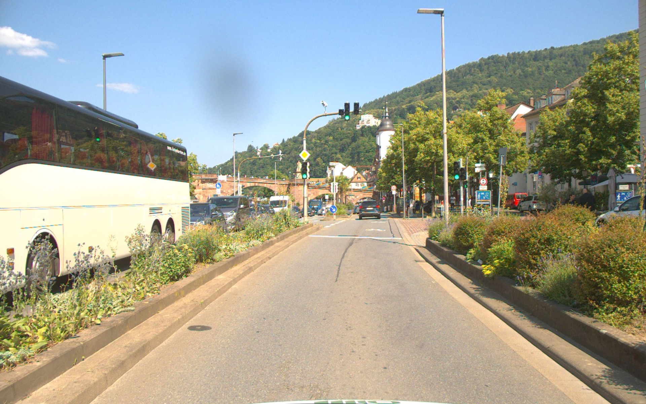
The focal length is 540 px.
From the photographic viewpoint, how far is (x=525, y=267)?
7680mm

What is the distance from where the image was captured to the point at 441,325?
673cm

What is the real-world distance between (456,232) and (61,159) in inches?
323

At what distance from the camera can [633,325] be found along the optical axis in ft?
17.4

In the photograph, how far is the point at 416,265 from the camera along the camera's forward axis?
1260cm

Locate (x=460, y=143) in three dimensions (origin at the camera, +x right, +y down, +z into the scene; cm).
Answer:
(1040, -415, 4275)

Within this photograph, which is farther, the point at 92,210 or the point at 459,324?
the point at 92,210

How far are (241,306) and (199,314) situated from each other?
87 centimetres

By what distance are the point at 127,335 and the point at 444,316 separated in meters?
3.94

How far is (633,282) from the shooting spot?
5452 mm

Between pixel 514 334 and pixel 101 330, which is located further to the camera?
pixel 514 334

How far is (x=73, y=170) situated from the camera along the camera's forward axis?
9988 mm

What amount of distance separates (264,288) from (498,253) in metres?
3.96

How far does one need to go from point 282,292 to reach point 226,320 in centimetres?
207

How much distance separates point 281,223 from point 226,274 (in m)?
10.6

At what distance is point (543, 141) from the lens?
162 ft

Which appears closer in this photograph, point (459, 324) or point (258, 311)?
point (459, 324)

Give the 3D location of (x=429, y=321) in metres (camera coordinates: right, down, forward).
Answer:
(1.29, 1.48, 6.89)

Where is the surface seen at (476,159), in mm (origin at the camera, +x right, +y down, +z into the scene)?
(12538, -3132, 45969)

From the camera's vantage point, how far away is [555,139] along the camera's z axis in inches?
1889

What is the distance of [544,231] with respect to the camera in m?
7.48

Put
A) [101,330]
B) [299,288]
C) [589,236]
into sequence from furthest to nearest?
[299,288] > [589,236] > [101,330]

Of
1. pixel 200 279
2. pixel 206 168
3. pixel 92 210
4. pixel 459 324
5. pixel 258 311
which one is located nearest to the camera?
pixel 459 324
